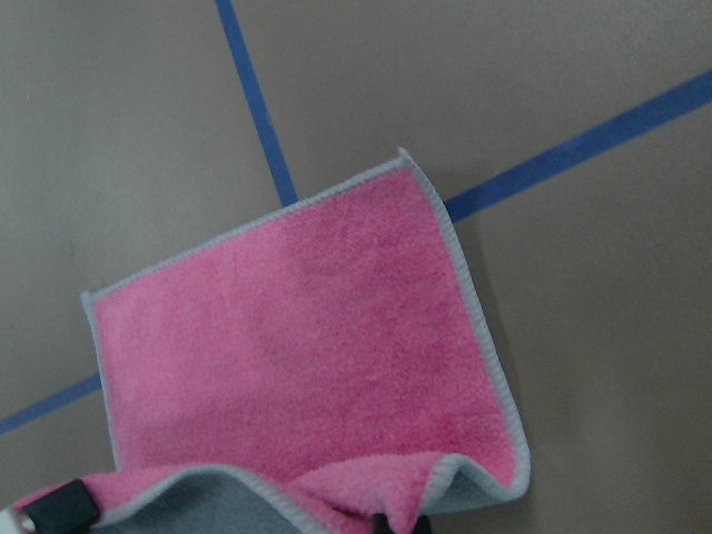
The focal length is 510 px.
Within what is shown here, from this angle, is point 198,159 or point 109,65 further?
point 109,65

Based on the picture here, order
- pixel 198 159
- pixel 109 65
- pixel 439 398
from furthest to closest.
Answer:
pixel 109 65 → pixel 198 159 → pixel 439 398

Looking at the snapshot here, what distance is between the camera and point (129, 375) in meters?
0.313

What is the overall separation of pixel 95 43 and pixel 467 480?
1.155 feet

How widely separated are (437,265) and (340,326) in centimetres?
5.5

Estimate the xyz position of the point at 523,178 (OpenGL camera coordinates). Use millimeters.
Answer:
(68, 35, -207)

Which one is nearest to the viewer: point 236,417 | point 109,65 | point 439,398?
point 439,398

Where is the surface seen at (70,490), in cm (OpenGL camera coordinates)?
(-10.3, -8.1, -18.5)

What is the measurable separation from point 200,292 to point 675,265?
0.227 m

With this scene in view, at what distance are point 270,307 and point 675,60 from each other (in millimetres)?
201

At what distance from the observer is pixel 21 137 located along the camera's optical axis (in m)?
0.384

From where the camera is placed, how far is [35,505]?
175mm

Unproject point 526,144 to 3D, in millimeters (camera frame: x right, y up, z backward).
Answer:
(69, 49, -207)

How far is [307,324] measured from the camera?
0.251 metres

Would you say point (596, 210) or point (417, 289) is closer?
point (596, 210)

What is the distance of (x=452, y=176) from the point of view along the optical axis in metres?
0.222

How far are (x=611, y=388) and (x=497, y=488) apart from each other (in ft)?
0.185

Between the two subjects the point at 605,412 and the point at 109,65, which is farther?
the point at 109,65

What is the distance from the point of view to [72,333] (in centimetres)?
34.4

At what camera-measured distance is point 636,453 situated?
0.184 m

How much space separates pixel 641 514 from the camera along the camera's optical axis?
182 mm

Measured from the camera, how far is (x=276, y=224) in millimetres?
263

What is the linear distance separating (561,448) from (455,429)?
4.1 cm
